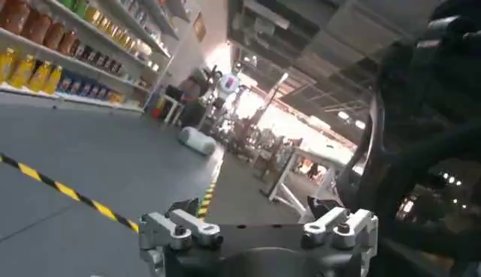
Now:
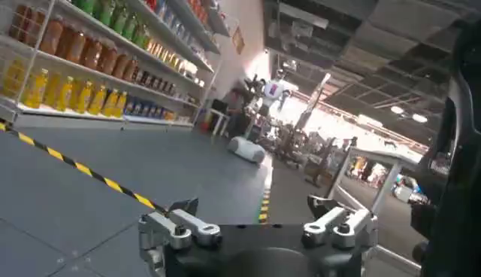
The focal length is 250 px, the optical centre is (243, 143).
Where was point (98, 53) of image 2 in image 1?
[25, 16]
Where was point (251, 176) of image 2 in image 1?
[198, 169]
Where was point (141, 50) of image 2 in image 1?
[83, 21]
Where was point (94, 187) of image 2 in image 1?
[1, 172]
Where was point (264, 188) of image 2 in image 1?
[210, 182]
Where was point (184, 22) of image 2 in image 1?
[139, 0]
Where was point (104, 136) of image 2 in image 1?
[29, 114]
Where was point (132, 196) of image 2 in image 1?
[53, 186]
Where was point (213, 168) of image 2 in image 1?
[157, 158]
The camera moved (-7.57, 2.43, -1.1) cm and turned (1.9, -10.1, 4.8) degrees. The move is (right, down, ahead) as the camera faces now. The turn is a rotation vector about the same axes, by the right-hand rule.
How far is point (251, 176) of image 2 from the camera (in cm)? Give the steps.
Match in image 1: (198, 169)
Lens distortion: small
Without the rotation = (198, 169) rotated by (-1.9, 10.1, -4.8) degrees = (245, 179)
Shift in x = 245 − 251 = -6 px, too small to triangulate
Depth ≈ 303.0 cm
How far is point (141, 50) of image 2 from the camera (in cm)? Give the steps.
Match in image 1: (83, 21)
Lens distortion: small
Without the rotation = (83, 21) rotated by (-1.9, 10.1, -4.8) degrees = (133, 52)
Shift in x = 133 − 141 = -8 px, too small to triangulate
Depth ≈ 222.9 cm
